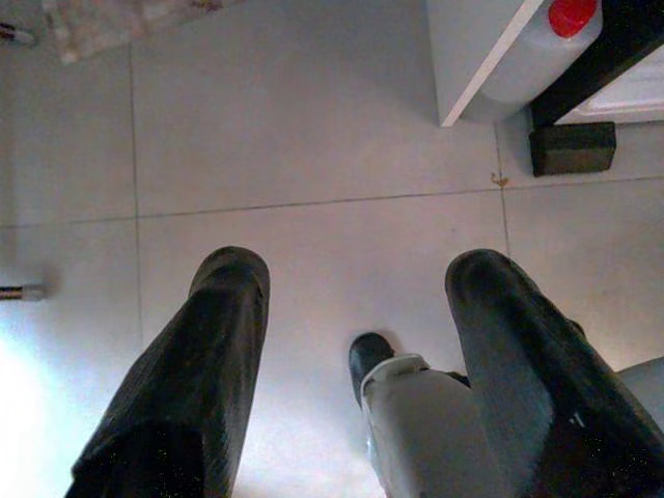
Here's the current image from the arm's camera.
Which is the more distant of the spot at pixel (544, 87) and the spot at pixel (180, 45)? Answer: The spot at pixel (180, 45) is further.
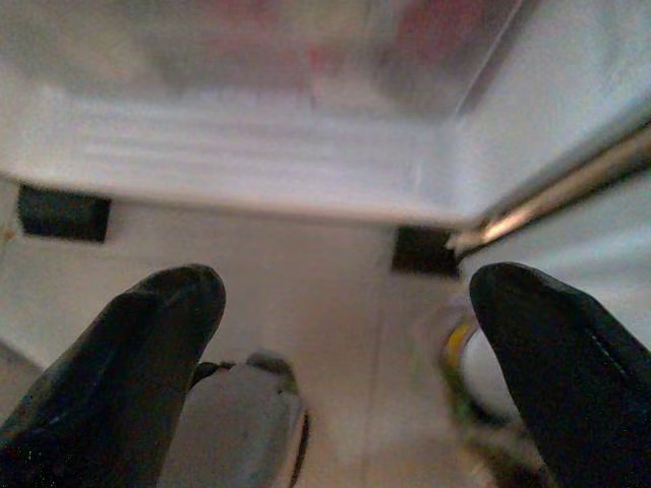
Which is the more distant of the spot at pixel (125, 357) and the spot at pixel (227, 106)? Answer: The spot at pixel (227, 106) is further.
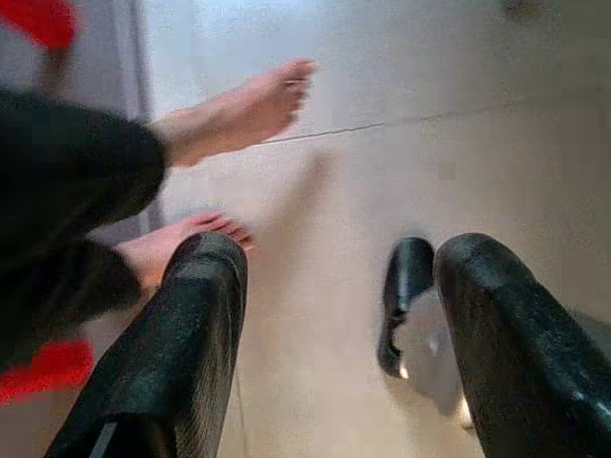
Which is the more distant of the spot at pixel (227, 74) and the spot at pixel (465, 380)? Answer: The spot at pixel (227, 74) is further.
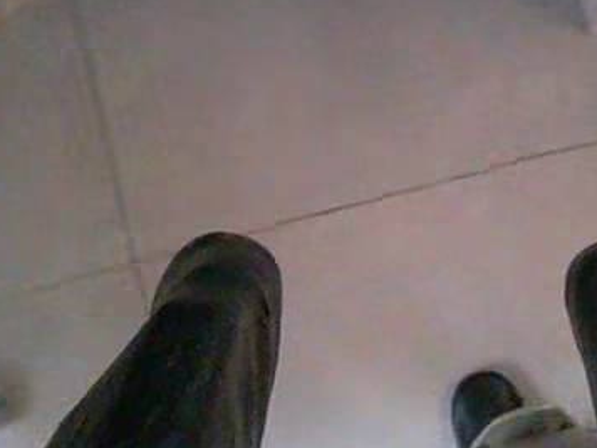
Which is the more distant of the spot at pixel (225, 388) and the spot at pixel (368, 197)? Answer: The spot at pixel (368, 197) is further.
